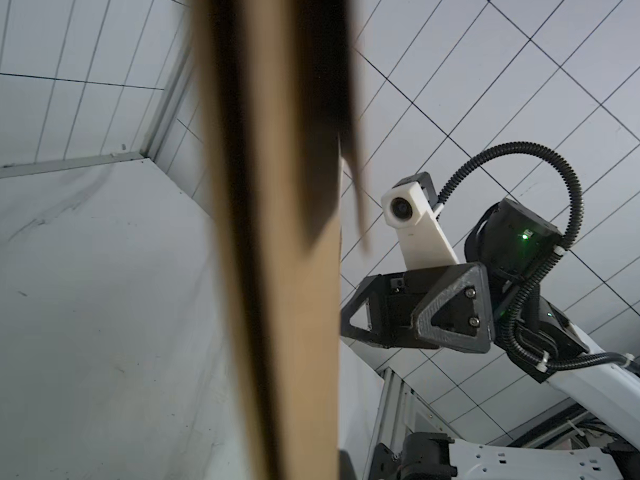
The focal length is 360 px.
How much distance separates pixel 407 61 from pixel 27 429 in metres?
0.692

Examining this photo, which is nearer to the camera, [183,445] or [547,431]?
[183,445]

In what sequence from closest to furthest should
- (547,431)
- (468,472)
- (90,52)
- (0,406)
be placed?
(0,406) < (468,472) < (90,52) < (547,431)

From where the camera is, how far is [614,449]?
16.90 inches

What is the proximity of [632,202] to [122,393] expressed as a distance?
2.610 ft

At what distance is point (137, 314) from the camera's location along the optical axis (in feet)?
1.664

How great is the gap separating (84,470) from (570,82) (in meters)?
0.792

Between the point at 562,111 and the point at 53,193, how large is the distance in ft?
2.656

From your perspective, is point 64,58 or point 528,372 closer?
point 528,372

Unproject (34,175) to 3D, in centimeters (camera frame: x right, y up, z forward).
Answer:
(-45.4, 9.4, 56.7)

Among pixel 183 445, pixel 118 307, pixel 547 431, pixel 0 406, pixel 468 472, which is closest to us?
pixel 0 406

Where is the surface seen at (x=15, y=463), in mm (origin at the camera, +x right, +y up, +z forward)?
(-286, -196, 316)

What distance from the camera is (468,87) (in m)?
0.606

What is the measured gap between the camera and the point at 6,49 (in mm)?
462

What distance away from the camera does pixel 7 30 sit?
0.451 m

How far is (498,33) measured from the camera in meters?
0.575

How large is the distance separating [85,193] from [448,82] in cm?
63.5

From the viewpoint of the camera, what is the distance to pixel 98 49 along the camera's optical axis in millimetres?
565

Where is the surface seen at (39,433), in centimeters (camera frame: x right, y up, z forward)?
(-28.3, -18.3, 34.3)

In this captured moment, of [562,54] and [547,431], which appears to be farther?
[547,431]

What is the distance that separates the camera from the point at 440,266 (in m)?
0.310

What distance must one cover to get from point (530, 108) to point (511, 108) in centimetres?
2.8

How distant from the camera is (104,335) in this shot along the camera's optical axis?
17.95 inches
